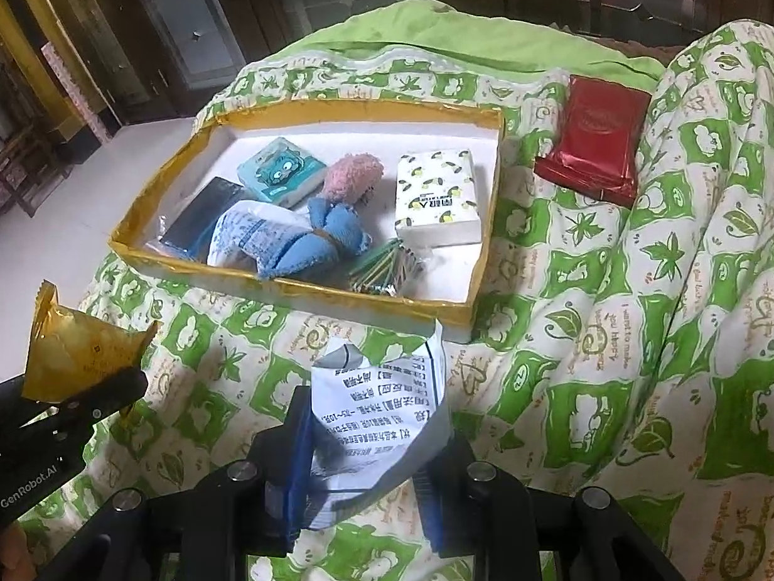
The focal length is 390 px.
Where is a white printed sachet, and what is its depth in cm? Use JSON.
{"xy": [249, 234], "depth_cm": 25.0}
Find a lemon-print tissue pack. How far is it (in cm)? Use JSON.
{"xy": [440, 196], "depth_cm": 23.5}
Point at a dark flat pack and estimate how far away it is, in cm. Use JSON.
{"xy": [202, 218], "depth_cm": 28.4}
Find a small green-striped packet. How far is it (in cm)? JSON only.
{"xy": [381, 272], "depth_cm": 22.3}
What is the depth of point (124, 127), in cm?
213.6
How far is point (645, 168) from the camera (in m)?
0.210
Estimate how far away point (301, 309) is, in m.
0.237
